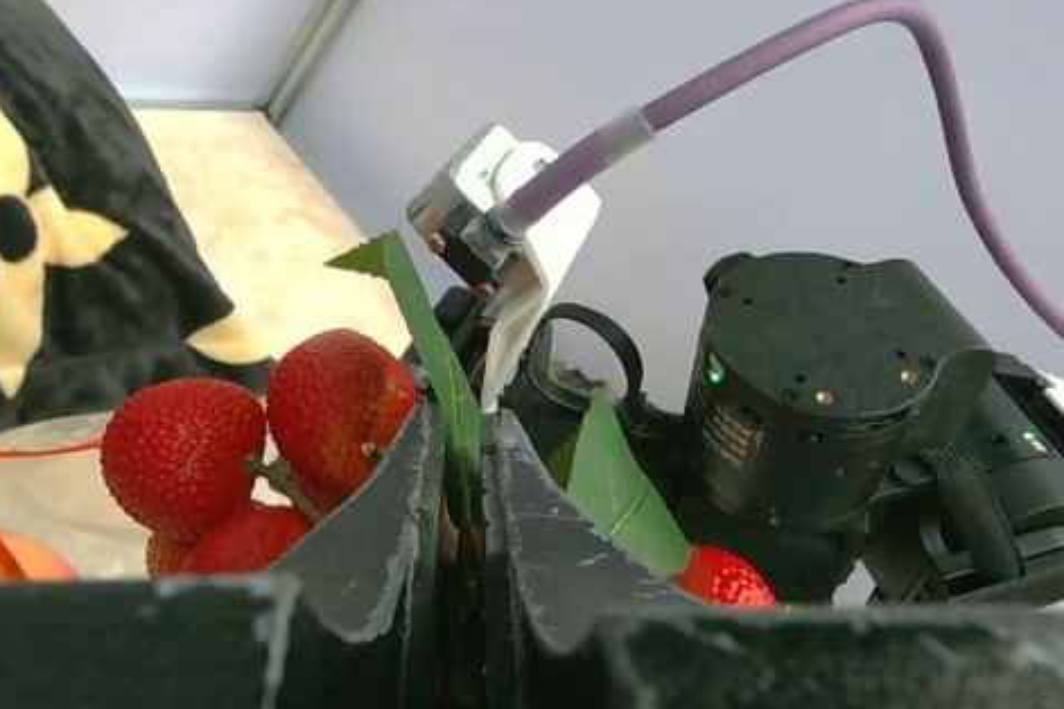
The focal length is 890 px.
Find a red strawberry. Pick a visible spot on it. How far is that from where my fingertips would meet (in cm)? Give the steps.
Where the fingertips would meet: at (466, 431), depth ≈ 14.9 cm
Red strawberry: at (342, 394), depth ≈ 16.7 cm
Forward = object depth - fingertip depth = 16.7 - 14.9 = 1.8 cm
Right of the fingertips ≈ -2.3 cm
Down from the fingertips ≈ -0.5 cm
Straight-line distance = sqrt(forward^2 + right^2 + down^2) = sqrt(1.8^2 + (-2.3)^2 + (-0.5)^2) = 3.0 cm
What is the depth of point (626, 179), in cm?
83.5
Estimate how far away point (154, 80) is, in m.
0.894
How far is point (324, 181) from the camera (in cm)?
102.7
